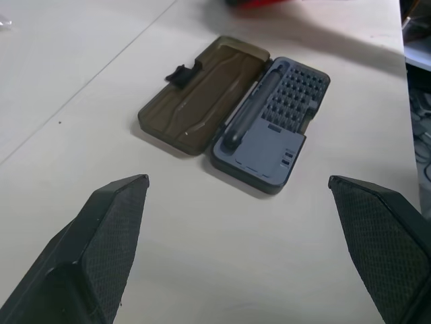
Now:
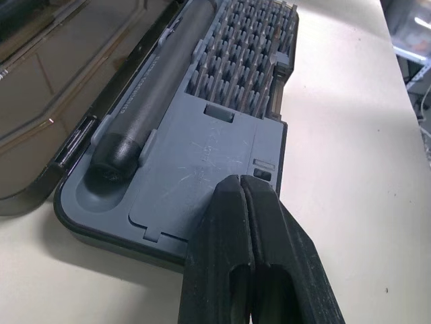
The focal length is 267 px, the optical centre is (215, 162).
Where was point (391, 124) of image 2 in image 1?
[397, 174]
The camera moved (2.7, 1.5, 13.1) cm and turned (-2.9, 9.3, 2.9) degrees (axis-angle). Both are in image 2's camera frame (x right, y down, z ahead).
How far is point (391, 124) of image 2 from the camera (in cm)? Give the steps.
In image 1: (397, 174)
Lens distortion: small
With the camera's turn undone = (397, 174) rotated by (2.9, -9.3, -2.9) degrees = (339, 153)
Disparity in x = 339 - 391 = -52 px
Pixels from centre = 339 - 215 = 124 px
Depth = (focal length * move right - pixels from centre * move ahead) / disparity = (267 * 2.7 - 124 * 13.1) / (-52) = (720.9 - 1624.4) / (-52) = -903.5 / (-52) = 17.4 cm
